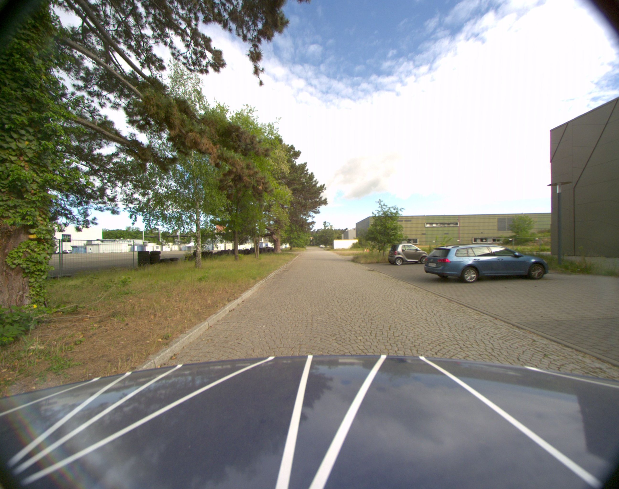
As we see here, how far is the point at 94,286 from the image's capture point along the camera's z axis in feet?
24.9

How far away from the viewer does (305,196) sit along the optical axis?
78.0ft

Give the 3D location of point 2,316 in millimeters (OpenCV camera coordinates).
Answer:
(-4143, 940, 2922)

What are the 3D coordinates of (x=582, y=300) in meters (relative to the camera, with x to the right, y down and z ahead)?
(7.50, 1.47, 5.99)

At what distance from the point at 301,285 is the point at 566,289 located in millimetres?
8982

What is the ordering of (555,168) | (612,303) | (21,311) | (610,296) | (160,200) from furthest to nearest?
(555,168)
(160,200)
(610,296)
(612,303)
(21,311)

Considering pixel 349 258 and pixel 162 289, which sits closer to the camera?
pixel 162 289

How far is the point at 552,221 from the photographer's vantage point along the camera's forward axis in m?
17.1

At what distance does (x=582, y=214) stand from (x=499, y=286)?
47.4ft

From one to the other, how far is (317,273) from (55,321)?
10417 millimetres

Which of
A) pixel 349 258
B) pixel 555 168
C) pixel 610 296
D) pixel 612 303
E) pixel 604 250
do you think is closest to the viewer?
pixel 612 303

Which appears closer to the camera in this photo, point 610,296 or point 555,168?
point 610,296

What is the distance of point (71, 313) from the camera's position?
4.25 metres

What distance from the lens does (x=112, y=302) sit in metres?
5.25

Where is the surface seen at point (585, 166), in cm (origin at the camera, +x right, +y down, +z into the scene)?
(1896, -555, 1499)

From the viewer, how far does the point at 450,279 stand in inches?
330

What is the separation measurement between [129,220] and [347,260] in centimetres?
1739

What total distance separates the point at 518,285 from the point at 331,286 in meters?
6.94

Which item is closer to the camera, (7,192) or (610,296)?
(7,192)

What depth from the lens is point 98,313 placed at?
4.30 metres

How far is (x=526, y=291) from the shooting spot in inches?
283

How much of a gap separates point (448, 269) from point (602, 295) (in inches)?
152

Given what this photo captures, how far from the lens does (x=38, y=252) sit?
325 cm
